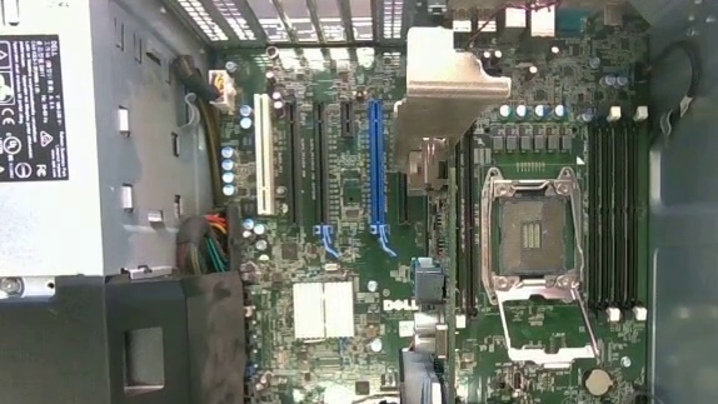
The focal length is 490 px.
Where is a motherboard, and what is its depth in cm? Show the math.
Location: (548, 199)
Edges: (242, 221), (645, 214)
Size in the image = sqrt((645 - 242)^2 + (221 - 214)^2) = 403 px
Real size ≈ 30.1 cm
Depth = focal length * real size / size in the image = 490 * 30.1 / 403 = 36.6 cm
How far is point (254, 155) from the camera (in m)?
0.361
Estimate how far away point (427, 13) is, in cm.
33.9
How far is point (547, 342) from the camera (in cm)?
37.7
